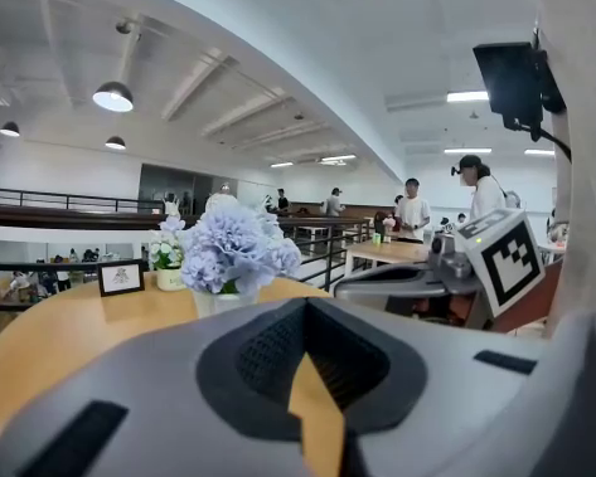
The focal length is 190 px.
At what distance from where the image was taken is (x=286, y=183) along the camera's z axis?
20.253ft

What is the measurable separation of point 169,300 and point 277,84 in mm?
1623

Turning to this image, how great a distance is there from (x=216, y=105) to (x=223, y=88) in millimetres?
709

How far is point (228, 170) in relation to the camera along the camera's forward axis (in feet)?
19.615

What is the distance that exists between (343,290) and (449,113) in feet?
15.783

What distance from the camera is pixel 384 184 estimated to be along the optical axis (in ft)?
16.891

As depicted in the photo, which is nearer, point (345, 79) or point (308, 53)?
point (308, 53)

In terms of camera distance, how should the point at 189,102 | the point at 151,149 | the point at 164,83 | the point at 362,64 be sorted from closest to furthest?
the point at 362,64, the point at 164,83, the point at 189,102, the point at 151,149

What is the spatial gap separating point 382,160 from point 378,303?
11.519 feet

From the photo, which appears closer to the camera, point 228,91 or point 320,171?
point 228,91

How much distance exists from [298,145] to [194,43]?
12.652 ft

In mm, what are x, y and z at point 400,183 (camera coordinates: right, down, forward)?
(2818, -1463, 4685)

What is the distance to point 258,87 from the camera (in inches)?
115.52

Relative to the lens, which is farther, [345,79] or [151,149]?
[151,149]

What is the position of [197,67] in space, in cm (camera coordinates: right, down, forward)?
(-186.2, -297.2, 233.9)

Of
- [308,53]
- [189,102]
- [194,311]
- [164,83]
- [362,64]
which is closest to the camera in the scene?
[194,311]

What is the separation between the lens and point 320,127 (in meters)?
4.083

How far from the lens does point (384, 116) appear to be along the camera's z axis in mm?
3105

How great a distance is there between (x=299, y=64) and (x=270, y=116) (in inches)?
123.94

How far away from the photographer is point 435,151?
14.276 ft

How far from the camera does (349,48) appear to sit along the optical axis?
1.762m

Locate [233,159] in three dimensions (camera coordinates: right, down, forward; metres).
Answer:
(-2.235, -2.673, 5.974)

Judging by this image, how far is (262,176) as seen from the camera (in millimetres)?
6223
